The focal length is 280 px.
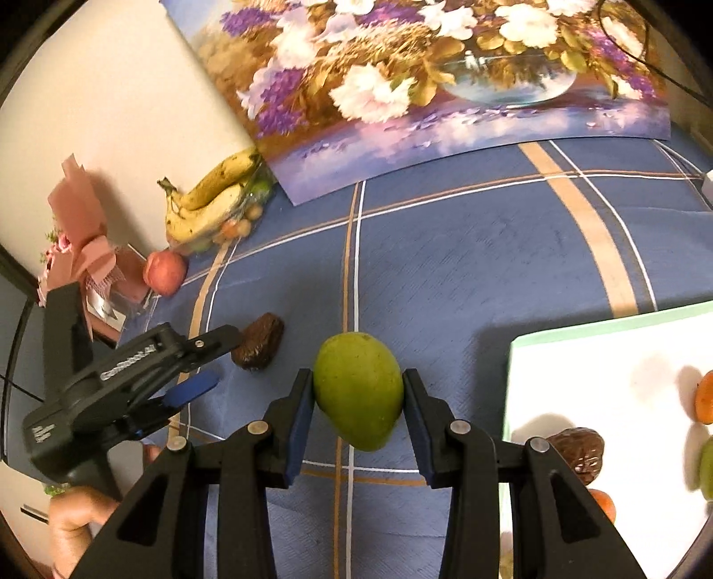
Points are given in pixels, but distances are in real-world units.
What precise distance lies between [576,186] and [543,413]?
0.639 ft

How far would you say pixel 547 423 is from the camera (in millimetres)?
116

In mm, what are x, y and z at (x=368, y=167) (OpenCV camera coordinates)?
(15, -157, 281)

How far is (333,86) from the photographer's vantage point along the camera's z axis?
212 mm

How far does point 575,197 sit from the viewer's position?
0.531ft

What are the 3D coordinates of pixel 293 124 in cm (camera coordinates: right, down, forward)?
(-6.8, -20.0, 24.8)

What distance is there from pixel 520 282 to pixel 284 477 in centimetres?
17.5

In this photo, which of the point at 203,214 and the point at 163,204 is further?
the point at 163,204

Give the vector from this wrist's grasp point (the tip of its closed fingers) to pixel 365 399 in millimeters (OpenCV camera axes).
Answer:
(3, -2, -32)

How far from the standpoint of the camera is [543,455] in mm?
57

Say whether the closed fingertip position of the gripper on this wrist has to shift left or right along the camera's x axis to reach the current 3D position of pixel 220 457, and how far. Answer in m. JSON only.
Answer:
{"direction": "left", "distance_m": 0.042}

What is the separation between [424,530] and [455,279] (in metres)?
0.169

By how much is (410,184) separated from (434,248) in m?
0.095

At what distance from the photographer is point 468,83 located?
187mm

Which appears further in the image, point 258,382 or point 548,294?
point 258,382

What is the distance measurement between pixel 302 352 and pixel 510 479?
0.586ft

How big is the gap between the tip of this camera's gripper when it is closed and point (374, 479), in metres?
0.075

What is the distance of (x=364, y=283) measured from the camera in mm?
218

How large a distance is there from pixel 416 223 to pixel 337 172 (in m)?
0.130

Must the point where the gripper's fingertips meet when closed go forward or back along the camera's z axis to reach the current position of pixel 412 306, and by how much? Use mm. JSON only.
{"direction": "forward", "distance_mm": 62}

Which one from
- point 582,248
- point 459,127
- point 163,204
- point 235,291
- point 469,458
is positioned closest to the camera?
point 469,458

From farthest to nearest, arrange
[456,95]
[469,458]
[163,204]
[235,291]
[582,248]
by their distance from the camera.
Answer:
[163,204], [235,291], [456,95], [582,248], [469,458]

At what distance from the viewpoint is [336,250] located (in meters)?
0.251

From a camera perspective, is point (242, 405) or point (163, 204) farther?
point (163, 204)

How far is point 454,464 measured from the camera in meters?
0.066

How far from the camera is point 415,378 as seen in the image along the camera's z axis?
0.350 ft

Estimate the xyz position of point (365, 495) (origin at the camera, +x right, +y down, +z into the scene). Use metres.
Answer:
(0.006, 0.120, 0.143)
